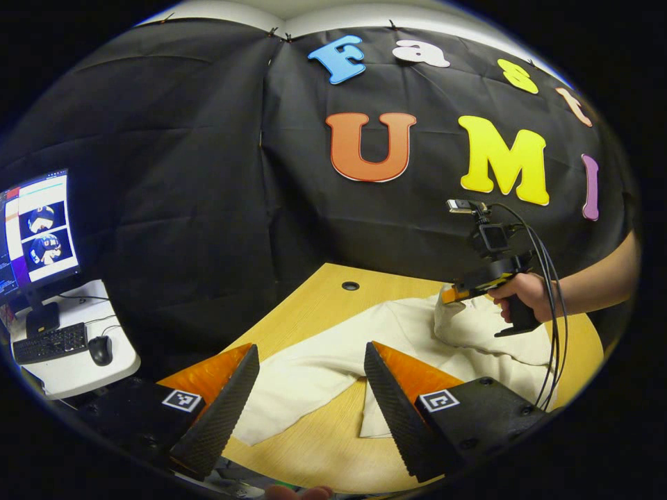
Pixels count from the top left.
front-most of point x=473, y=160, point x=347, y=171: point x=473, y=160
nearer the camera, point x=160, y=363 or point x=130, y=271: point x=130, y=271
farthest of point x=259, y=137 and point x=433, y=299: point x=259, y=137
point x=418, y=271 distance to camera: 71 centimetres
